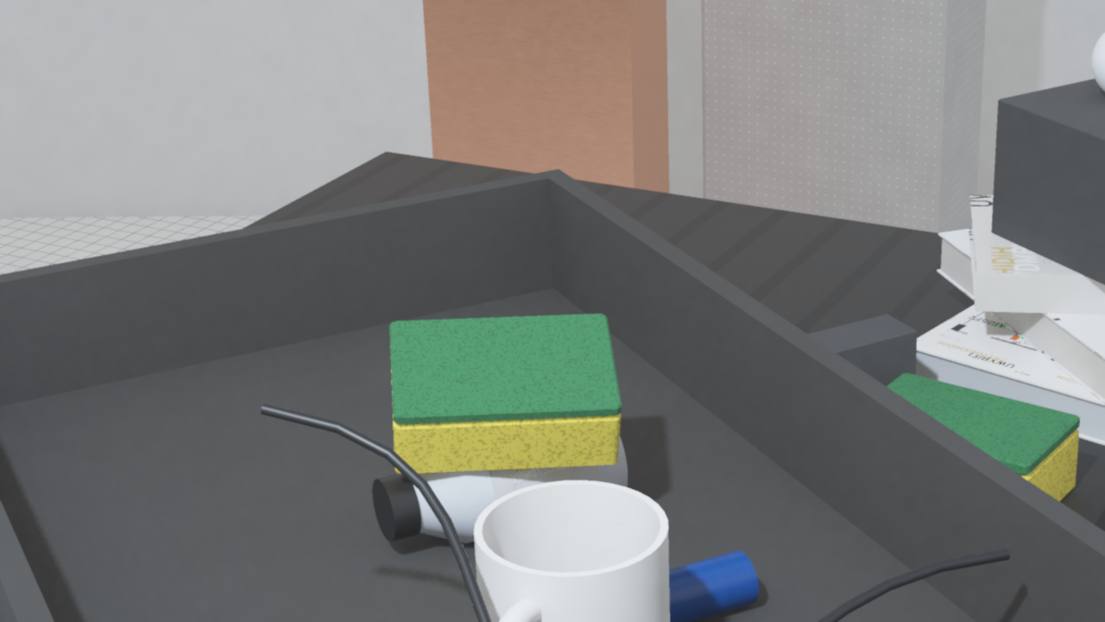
Let me know the depth of the cylinder at 711,587. Reply in plain English. Answer: It's 85.8cm away.
How much is the distance from the cylinder at 711,587 to the sponge at 504,393? Reply in plain English. Answer: Somewhere around 12.8cm.
How far would I have to move to get from the surface at 324,44 to the surface at 78,248 in a straight line? Reply in plain English. Answer: Roughly 53.6cm.
The surface at 324,44 vs the surface at 932,618: is the first one nearer the camera? Reply YES or NO. Answer: NO
How far is the sponge at 504,393 from me, looking through this camera? Reply in plain English. Answer: The depth is 89.6cm.
Along the viewing direction, how far away is the surface at 514,136? Reply in plain English. Answer: Its depth is about 222.3cm.
Find out if the surface at 78,248 is farther than 100cm from the camera
Reply YES or NO. Answer: YES
